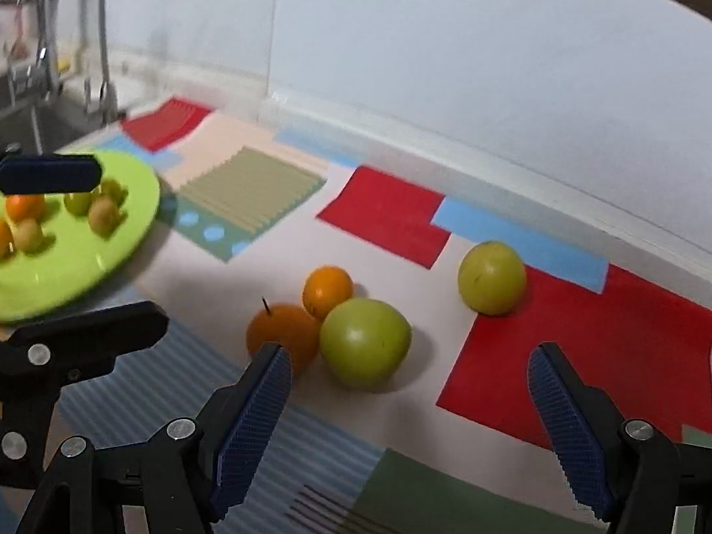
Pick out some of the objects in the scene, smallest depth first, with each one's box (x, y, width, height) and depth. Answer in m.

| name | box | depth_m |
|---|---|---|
| green apple | [320, 298, 92, 91] | 0.196 |
| orange fruit | [245, 303, 75, 72] | 0.201 |
| orange fruit | [302, 265, 52, 56] | 0.242 |
| green apple | [457, 242, 70, 74] | 0.262 |

